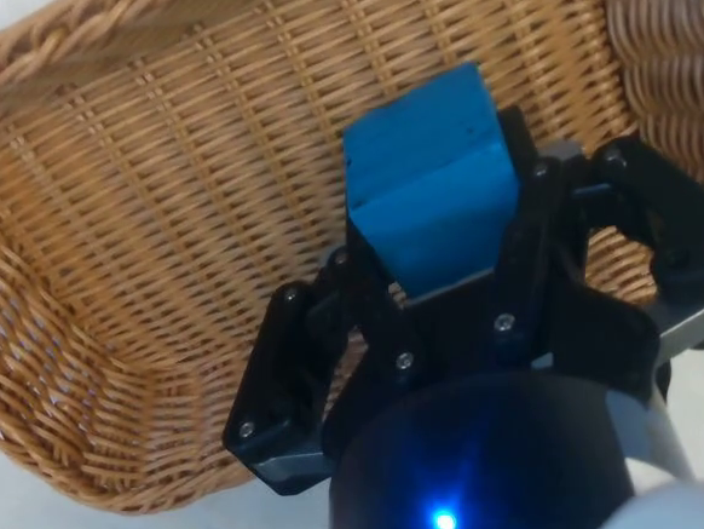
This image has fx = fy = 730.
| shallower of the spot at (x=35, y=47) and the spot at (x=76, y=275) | the spot at (x=35, y=47) |
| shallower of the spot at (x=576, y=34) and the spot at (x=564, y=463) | the spot at (x=564, y=463) |
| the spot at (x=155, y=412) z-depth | 33.0 cm |
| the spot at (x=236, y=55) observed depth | 25.9 cm |
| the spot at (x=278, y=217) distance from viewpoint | 29.1 cm |
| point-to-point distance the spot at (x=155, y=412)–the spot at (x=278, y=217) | 11.0 cm |
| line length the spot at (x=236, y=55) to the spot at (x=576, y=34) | 11.8 cm |
